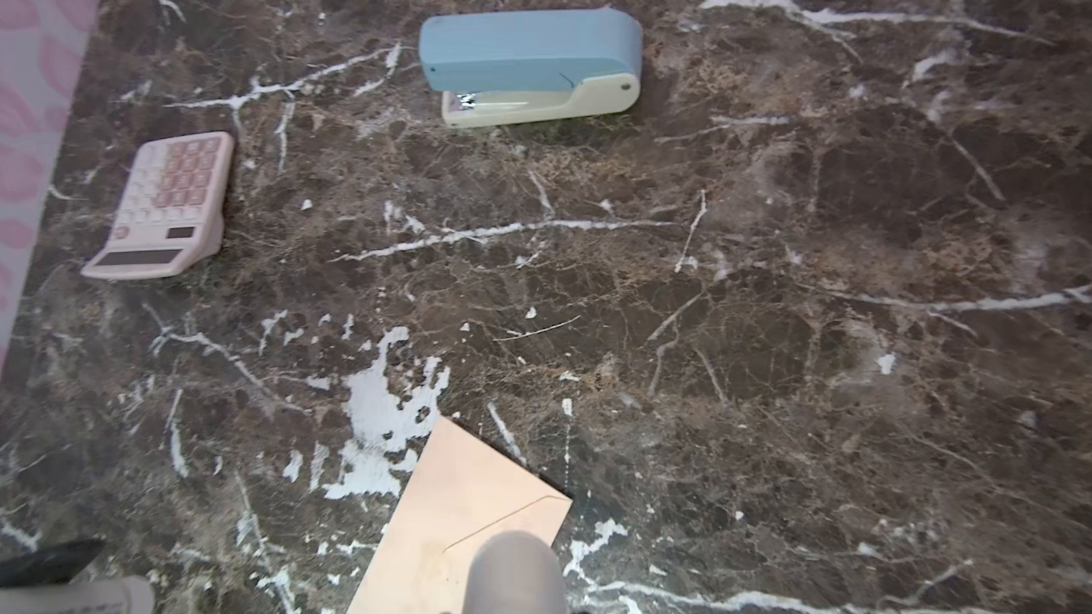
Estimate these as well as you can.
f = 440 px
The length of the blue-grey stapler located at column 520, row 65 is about 0.144 meters.
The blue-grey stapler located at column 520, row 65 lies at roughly 0.287 meters from the camera.
